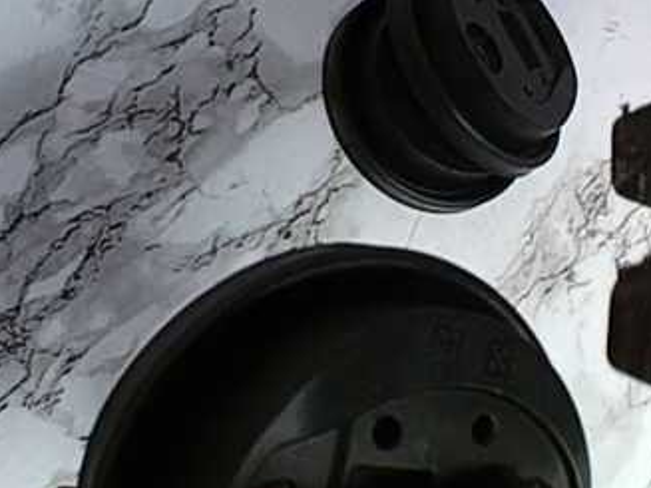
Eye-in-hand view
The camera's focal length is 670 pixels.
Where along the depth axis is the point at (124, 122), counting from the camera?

Close to 0.204 m.

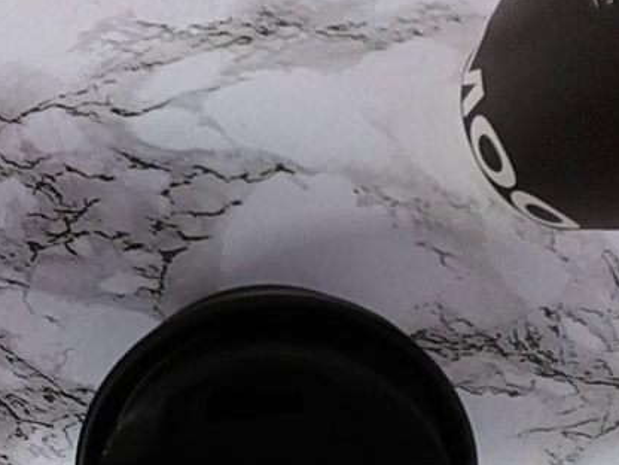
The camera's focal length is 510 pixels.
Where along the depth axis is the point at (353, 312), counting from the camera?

Close to 0.105 m.

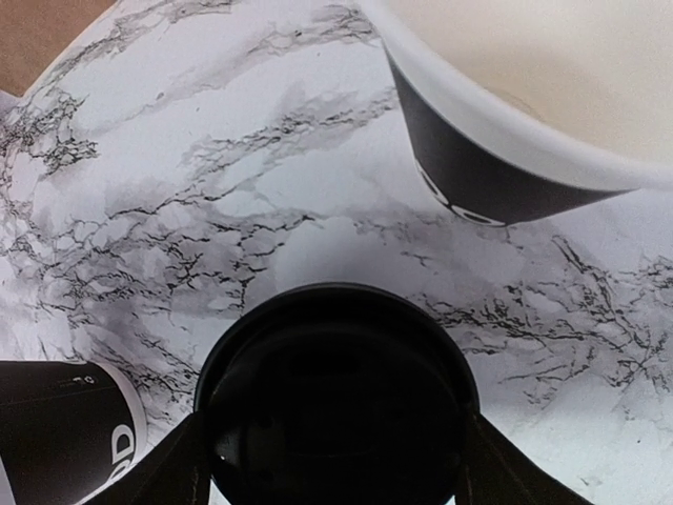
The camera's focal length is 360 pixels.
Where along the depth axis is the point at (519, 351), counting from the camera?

Close to 0.130 m.

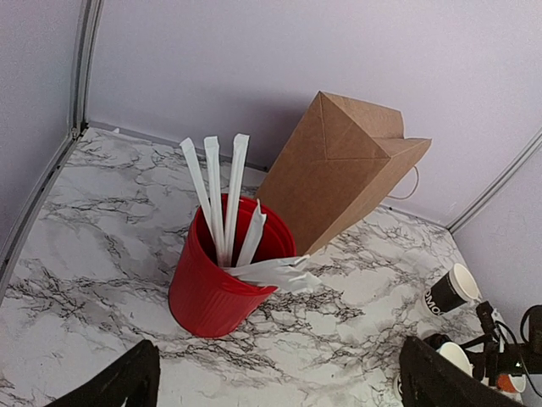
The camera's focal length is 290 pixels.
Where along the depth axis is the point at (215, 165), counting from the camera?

Close to 0.259 m.

